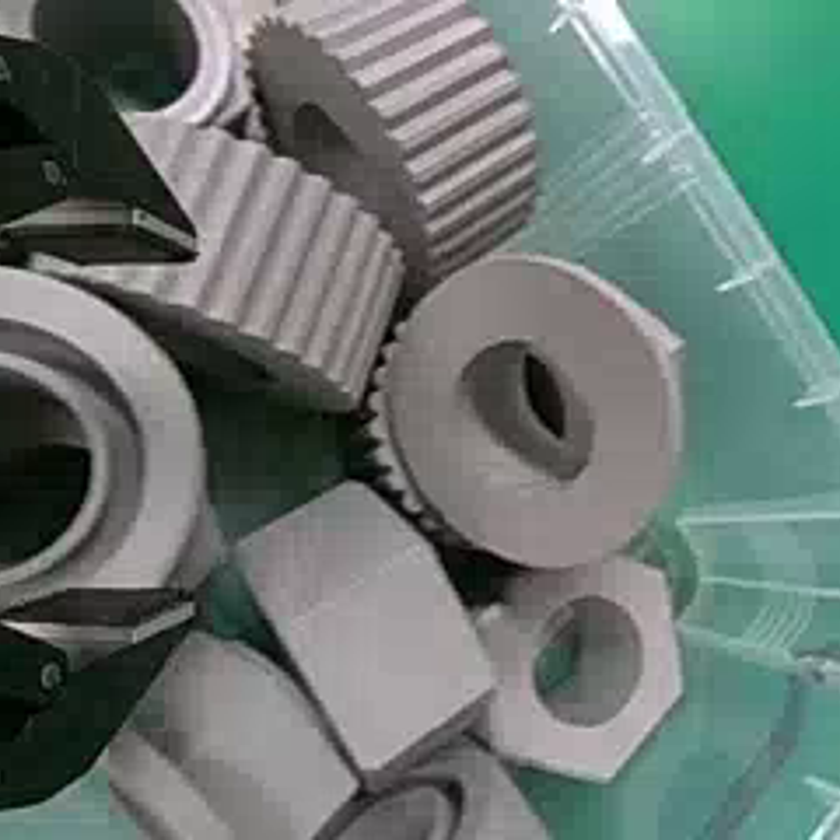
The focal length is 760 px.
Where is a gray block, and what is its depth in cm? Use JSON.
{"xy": [348, 579], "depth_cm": 22.5}
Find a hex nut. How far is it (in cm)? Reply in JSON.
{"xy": [572, 726], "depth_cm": 29.0}
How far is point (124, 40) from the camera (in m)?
0.277
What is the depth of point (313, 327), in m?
0.215
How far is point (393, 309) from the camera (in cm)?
27.4
